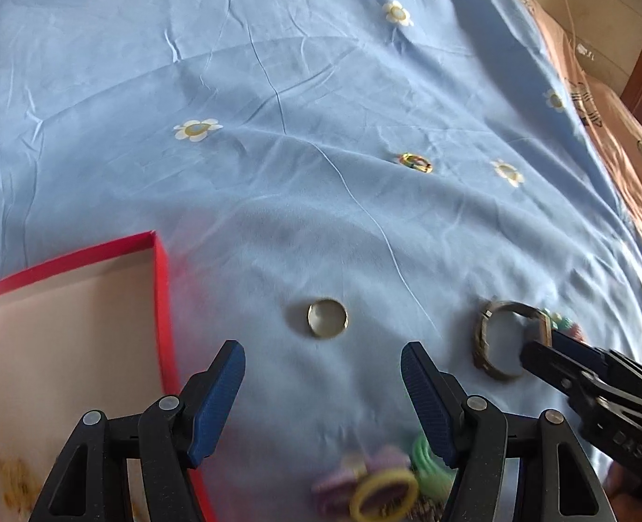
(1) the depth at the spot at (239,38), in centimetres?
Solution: 25.7 centimetres.
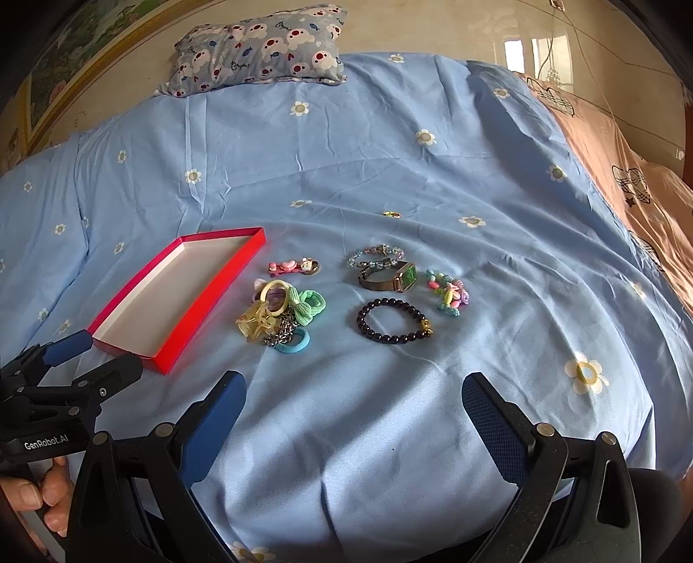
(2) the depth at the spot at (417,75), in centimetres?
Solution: 51.9 centimetres.
